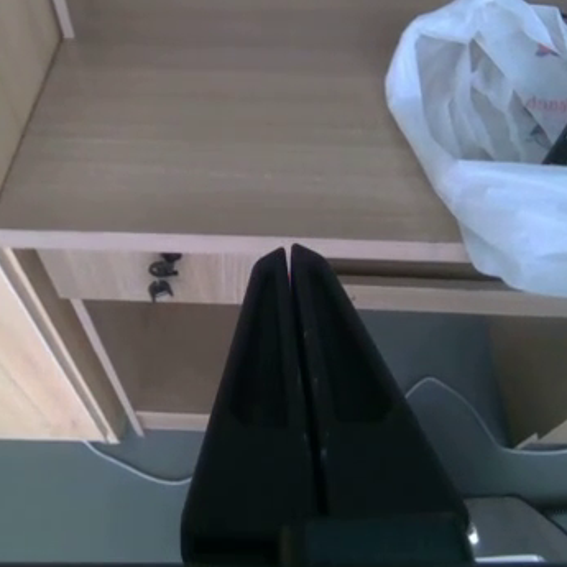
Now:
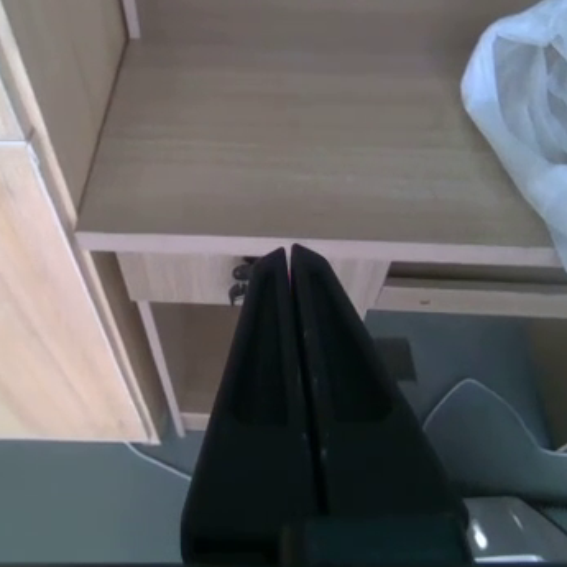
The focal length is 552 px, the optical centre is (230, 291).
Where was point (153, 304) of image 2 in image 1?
[86, 302]
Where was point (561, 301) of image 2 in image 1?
[485, 297]
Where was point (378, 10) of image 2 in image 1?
[315, 9]
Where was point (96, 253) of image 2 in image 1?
[17, 251]
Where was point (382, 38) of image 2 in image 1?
[315, 37]
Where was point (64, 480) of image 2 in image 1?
[23, 479]
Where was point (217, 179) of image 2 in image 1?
[135, 177]
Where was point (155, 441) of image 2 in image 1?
[113, 440]
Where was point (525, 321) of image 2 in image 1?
[487, 319]
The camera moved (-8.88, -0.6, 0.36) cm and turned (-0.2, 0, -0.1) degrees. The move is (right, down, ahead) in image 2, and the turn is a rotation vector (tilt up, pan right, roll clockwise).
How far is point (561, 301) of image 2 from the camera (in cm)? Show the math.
In image 1: (485, 297)
Lens distortion: small
Corrected for the turn = (485, 297) rotated by (0.2, 0, 0.1) degrees = (485, 296)
Parallax in x = 485 - 561 = -76 px
Pixels from centre = 485 - 230 = 255 px
Depth = (focal length * move right - pixels from centre * move ahead) / parallax = (552 * (-8.88) - 255 * 0.36) / (-76) = (-4901.76 - 91.8) / (-76) = -4993.56 / (-76) = 65.7 cm
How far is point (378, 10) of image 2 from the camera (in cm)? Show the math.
In image 1: (315, 9)
Lens distortion: small
Corrected for the turn = (315, 9) rotated by (0.2, 0, 0.1) degrees = (316, 7)
Parallax in x = 316 - 378 = -62 px
Pixels from centre = 316 - 230 = 86 px
Depth = (focal length * move right - pixels from centre * move ahead) / parallax = (552 * (-8.88) - 86 * 0.36) / (-62) = (-4901.76 - 30.96) / (-62) = -4932.72 / (-62) = 79.6 cm
